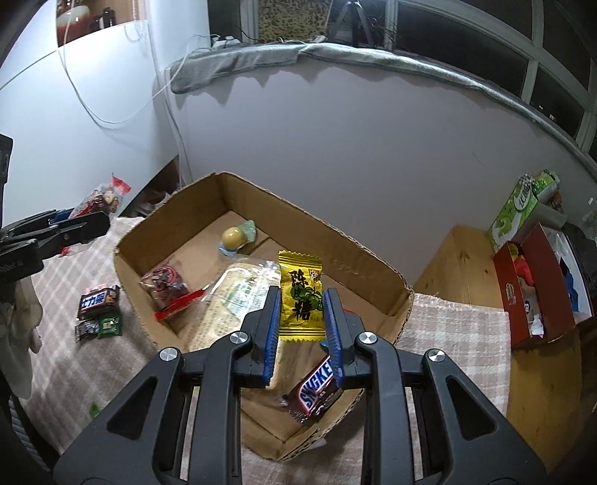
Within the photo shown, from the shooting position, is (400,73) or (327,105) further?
(327,105)

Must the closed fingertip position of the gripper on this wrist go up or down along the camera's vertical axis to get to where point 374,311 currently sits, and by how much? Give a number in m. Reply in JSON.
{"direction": "down", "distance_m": 0.037}

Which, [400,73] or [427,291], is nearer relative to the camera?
[400,73]

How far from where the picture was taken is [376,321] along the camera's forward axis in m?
0.20

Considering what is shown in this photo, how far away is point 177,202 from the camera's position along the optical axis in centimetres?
24.2

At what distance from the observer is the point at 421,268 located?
0.81 m

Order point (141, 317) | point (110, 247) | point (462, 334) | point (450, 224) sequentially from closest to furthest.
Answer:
point (141, 317) → point (462, 334) → point (110, 247) → point (450, 224)

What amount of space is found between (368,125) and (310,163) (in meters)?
0.20

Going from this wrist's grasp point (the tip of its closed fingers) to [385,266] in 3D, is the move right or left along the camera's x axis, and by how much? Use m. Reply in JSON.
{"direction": "right", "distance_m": 0.069}

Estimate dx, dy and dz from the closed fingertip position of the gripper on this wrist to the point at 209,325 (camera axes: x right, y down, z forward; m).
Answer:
(-0.075, 0.038, 0.040)

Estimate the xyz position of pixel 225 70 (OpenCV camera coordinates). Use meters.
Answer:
(-0.188, -0.418, 0.450)

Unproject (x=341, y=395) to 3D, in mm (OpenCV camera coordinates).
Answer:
(31, 119, 139)

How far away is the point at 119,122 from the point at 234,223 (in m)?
0.52

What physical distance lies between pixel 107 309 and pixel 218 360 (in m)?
0.25

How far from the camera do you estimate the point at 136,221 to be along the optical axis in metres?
0.31

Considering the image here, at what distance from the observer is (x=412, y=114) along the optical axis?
0.43m

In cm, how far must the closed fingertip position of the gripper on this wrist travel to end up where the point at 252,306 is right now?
6.7

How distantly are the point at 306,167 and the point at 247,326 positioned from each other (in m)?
0.59

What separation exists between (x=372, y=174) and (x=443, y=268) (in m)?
0.38

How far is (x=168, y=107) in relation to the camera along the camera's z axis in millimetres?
563

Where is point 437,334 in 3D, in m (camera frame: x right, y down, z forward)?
(0.142, 0.102, 0.190)

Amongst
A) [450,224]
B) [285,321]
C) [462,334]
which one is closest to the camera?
[285,321]

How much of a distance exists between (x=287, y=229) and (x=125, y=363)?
0.24 m

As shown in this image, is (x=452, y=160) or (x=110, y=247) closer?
(x=110, y=247)

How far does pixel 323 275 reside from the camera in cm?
23.6

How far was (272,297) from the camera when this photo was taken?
10.6 centimetres

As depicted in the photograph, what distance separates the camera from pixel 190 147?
2.227 ft
